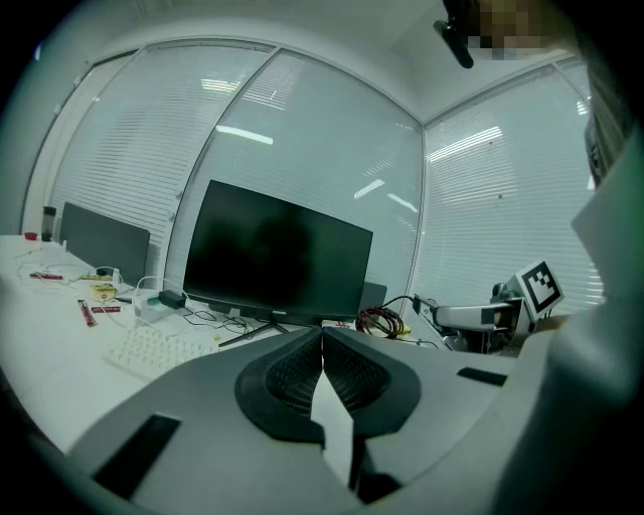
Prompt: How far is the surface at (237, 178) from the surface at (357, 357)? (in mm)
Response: 704 millimetres

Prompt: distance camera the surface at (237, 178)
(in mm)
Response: 545 millimetres

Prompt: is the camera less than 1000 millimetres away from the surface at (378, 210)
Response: Yes

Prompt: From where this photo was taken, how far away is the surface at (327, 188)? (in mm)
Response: 680 millimetres

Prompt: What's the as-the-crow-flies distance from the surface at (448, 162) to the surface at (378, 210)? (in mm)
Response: 649 millimetres

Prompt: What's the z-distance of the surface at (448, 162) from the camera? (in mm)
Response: 740 millimetres

